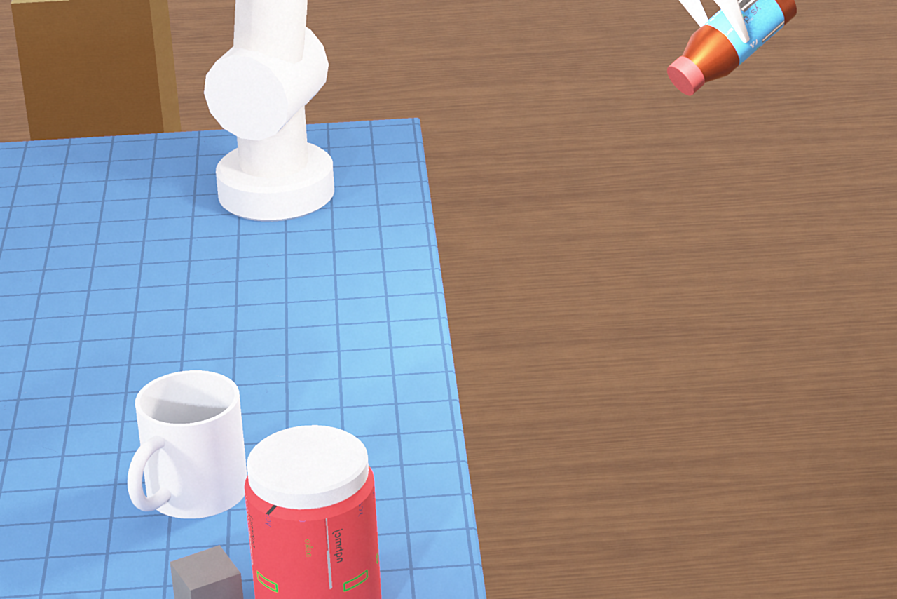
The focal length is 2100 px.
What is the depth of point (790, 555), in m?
3.00
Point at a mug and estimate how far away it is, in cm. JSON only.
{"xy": [188, 452], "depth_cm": 148.6}
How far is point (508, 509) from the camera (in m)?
3.12
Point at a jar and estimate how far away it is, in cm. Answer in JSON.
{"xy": [312, 516], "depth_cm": 132.3}
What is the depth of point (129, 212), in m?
1.94
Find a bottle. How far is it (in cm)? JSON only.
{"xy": [725, 43], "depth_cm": 169.0}
